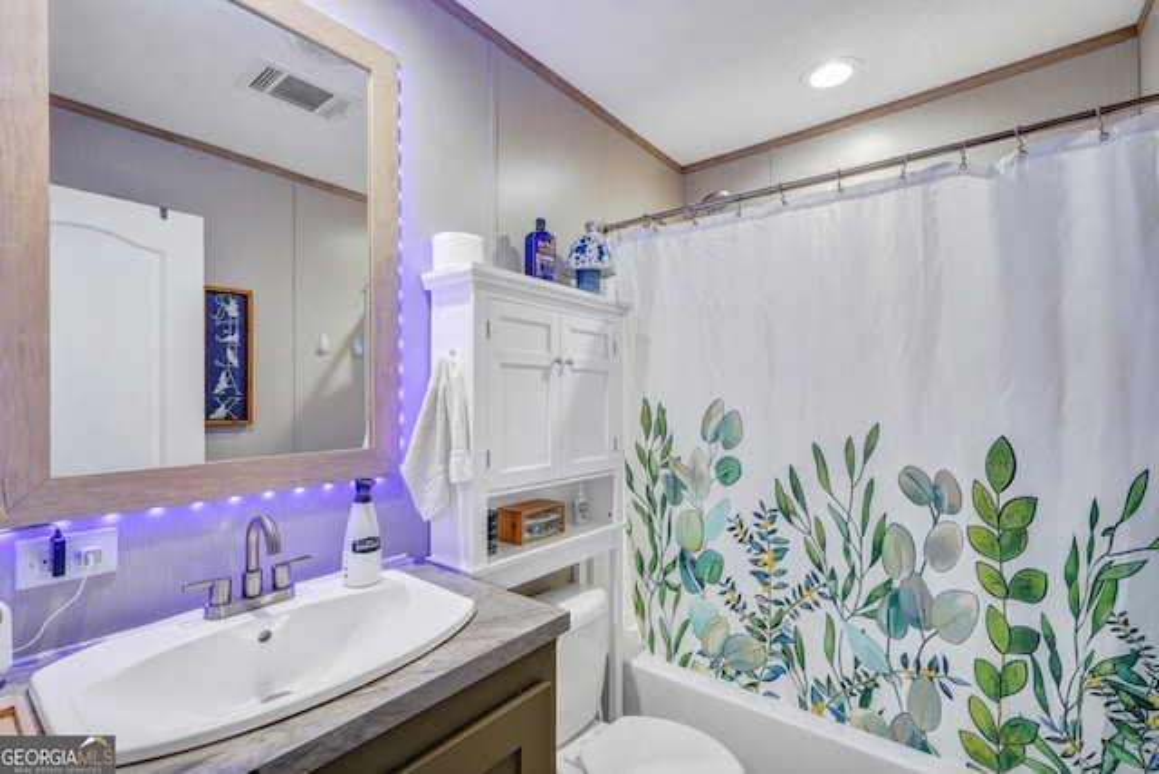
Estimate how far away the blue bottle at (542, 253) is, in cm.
175.2
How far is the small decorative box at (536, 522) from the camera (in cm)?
159.7
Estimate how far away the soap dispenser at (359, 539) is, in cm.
119.8
